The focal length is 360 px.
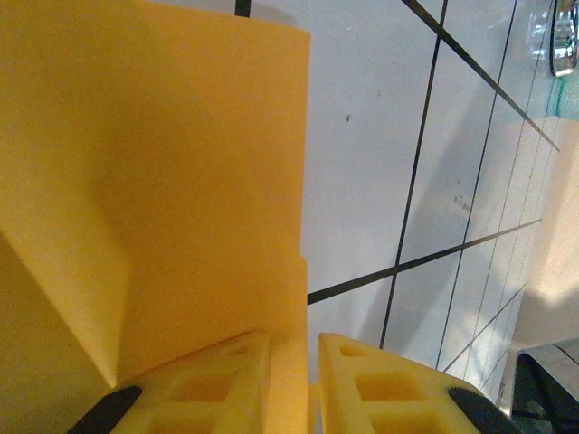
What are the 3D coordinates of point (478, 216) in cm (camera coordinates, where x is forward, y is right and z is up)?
(24.6, 13.2, 0.2)

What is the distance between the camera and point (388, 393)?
7.3 centimetres

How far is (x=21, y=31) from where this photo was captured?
4.8 cm

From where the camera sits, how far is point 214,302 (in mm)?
77

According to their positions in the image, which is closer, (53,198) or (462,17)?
(53,198)

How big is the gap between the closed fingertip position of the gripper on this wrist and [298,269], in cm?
2.1

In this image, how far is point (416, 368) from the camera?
0.233ft

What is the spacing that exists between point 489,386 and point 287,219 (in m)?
0.535

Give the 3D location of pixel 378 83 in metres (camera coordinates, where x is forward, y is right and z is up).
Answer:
(0.117, 0.030, 0.044)

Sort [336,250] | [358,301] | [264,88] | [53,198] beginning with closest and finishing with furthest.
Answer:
[53,198] < [264,88] < [336,250] < [358,301]

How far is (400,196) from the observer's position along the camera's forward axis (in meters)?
0.147

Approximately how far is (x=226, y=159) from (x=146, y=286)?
0.095ft

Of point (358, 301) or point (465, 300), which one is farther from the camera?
point (465, 300)

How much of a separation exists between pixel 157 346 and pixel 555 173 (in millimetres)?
621

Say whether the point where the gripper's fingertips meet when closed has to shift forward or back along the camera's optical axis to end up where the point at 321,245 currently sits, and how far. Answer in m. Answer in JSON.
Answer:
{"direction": "forward", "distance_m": 0.019}

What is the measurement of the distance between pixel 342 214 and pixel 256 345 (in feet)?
0.175

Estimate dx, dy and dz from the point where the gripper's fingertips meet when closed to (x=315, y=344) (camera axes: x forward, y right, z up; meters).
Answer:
(0.028, 0.008, -0.008)

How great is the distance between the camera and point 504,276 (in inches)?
14.99

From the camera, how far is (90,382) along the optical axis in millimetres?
61

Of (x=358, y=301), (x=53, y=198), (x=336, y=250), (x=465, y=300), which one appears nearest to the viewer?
(x=53, y=198)

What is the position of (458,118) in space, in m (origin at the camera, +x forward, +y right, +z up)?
(0.178, 0.085, 0.050)

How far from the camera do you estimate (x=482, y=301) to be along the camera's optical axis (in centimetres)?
31.9

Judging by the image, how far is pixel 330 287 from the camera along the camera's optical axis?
0.399 feet

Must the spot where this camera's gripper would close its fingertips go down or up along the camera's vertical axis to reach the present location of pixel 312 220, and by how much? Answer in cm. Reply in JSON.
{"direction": "up", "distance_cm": 3.4}

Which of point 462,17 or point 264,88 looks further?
point 462,17

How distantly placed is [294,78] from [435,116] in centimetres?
9.9

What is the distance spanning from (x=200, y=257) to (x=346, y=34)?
7.3cm
